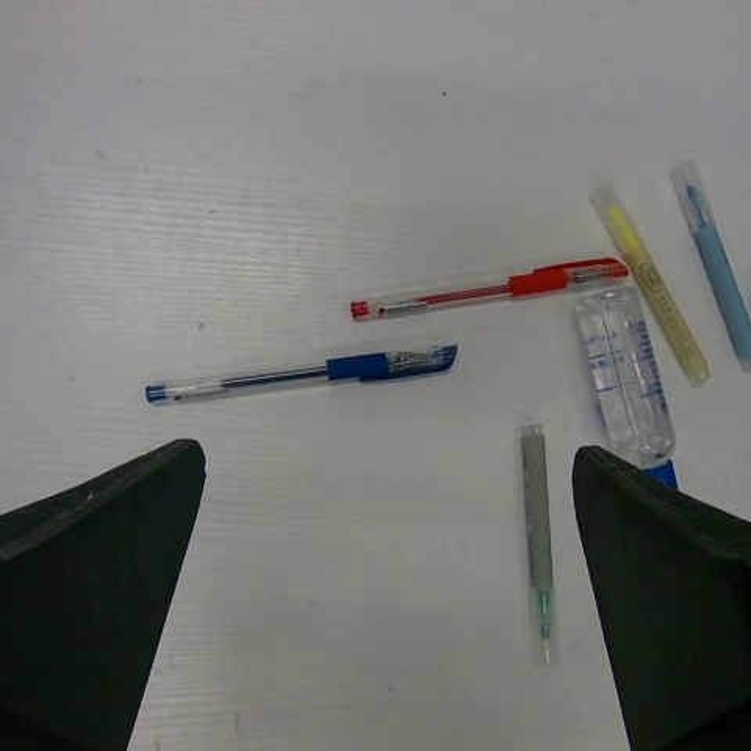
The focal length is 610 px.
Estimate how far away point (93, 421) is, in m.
0.280
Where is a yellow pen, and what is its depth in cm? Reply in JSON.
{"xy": [648, 285], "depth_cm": 32.9}
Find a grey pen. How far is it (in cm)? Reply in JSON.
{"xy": [537, 540], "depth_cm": 30.7}
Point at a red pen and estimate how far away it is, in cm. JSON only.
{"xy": [484, 290], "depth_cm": 31.3}
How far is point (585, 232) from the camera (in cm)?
33.1
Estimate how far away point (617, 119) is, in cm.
34.1
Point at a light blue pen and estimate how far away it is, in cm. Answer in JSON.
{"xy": [715, 266], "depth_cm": 33.7}
